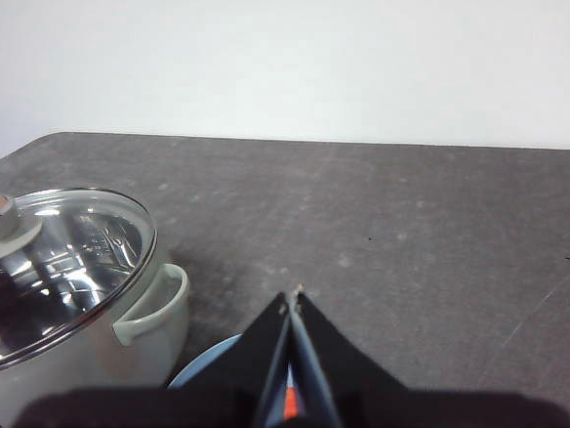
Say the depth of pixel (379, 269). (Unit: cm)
50.9 centimetres.
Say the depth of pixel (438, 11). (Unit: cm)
64.1 centimetres.
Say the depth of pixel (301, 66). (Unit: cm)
75.4 centimetres.
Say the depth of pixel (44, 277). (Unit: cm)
45.7 centimetres.
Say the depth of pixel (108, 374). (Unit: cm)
32.9 centimetres.
